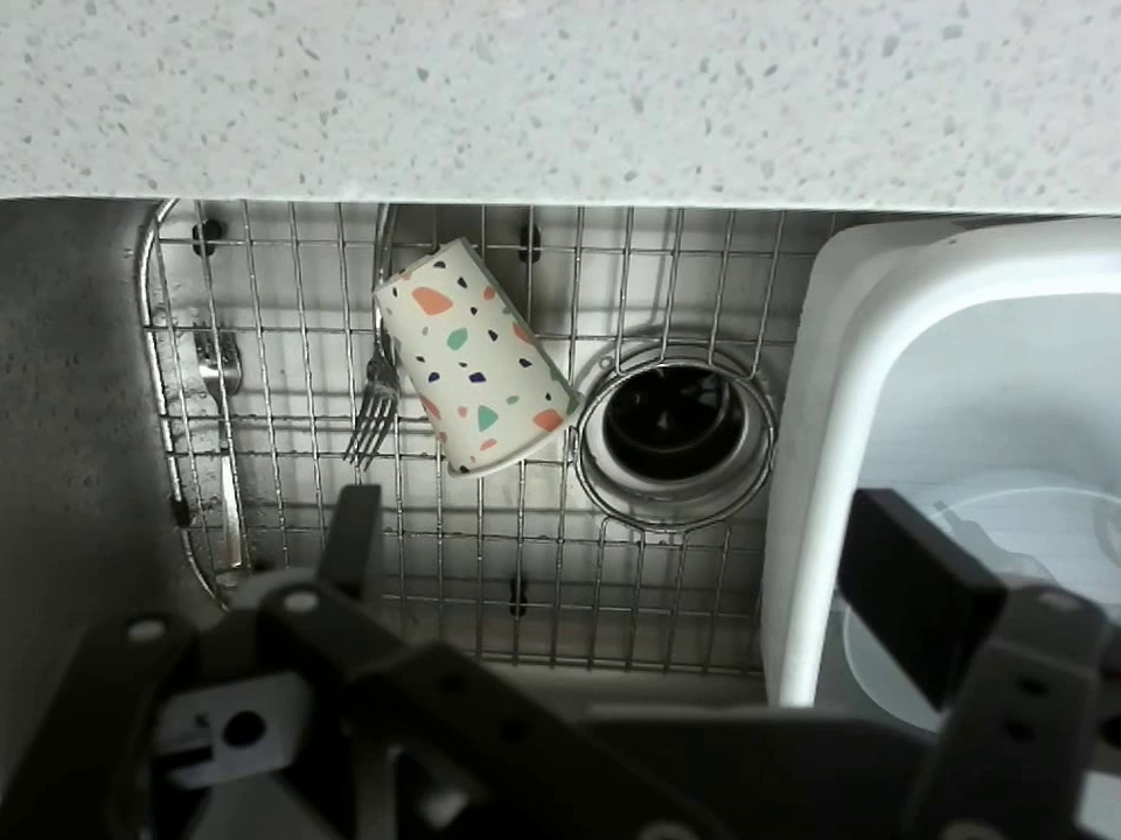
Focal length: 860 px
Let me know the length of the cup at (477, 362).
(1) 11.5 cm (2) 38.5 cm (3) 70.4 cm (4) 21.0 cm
1
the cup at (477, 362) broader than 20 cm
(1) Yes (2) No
2
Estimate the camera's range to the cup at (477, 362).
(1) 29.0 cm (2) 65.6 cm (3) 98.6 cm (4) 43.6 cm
4
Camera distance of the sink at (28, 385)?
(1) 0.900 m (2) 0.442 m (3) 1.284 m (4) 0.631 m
2
